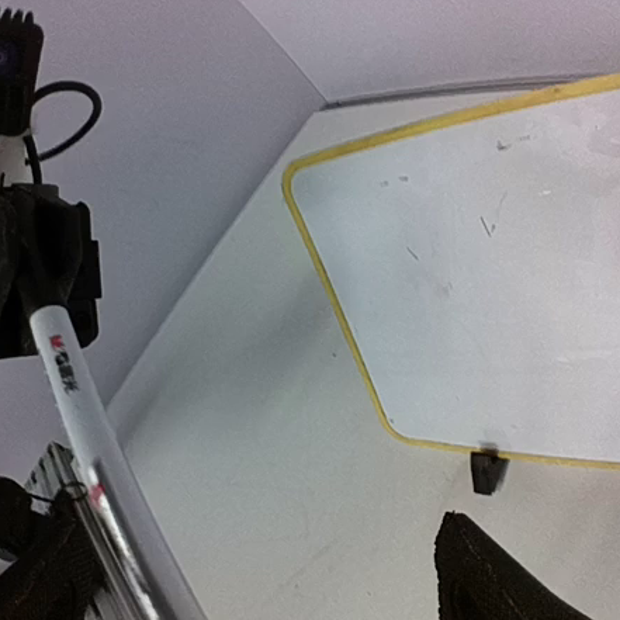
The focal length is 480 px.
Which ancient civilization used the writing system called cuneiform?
Cuneiform was used by the Sumerians of ancient Mesopotamia.

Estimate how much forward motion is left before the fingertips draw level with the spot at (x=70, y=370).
approximately 2.1 centimetres

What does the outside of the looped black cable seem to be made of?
It seems to be made of rubber or plastic.

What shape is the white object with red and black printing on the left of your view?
It is a long, straight cylinder.

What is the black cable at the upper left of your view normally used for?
Carrying power or data.

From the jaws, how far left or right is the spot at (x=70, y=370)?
left 4.4 centimetres

